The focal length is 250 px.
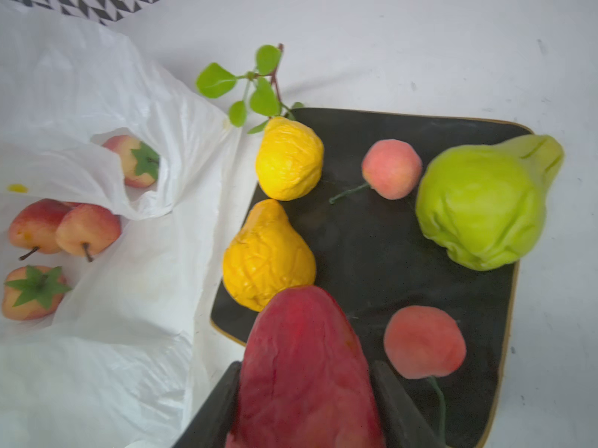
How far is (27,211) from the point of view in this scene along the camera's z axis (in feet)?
0.841

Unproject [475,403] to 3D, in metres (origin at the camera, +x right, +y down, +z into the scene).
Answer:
(0.094, 0.090, 0.140)

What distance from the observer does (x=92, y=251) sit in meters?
0.249

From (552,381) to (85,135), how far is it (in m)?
0.359

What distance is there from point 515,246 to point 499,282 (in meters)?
0.037

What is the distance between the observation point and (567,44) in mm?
193

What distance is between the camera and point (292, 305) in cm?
9.1

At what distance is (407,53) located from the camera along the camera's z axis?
23.3 cm

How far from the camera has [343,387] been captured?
7.5cm

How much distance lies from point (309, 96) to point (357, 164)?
10.0 cm

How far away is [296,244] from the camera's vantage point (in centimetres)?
16.4

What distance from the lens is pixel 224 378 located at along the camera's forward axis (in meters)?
0.081

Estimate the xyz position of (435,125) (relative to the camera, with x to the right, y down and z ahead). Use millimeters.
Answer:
(99, -68, 188)

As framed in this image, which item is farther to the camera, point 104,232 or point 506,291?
point 104,232

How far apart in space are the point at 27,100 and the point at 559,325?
382 millimetres

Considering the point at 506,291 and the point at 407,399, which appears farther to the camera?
the point at 506,291

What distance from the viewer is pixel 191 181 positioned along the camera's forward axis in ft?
0.870

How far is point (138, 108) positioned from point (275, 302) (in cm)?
21.0

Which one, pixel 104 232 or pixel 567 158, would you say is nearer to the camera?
pixel 567 158

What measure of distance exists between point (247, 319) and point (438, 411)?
12.9 cm

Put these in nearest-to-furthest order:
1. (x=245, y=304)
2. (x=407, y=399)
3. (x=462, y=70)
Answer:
(x=407, y=399) → (x=245, y=304) → (x=462, y=70)

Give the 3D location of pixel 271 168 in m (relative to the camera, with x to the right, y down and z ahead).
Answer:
(-0.020, -0.038, 0.181)

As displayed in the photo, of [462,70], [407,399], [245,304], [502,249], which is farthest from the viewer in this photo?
[462,70]
